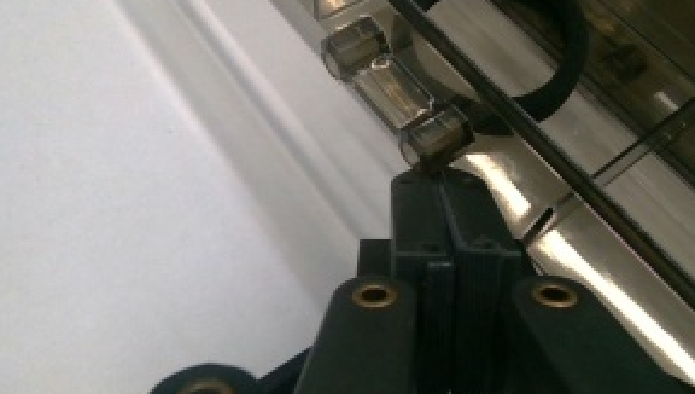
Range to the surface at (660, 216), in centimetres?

~14.0 centimetres

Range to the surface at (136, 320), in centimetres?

~11.8 centimetres

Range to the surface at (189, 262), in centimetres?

~12.5 centimetres

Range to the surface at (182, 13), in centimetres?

~16.3 centimetres

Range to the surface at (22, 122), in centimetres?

~14.0 centimetres

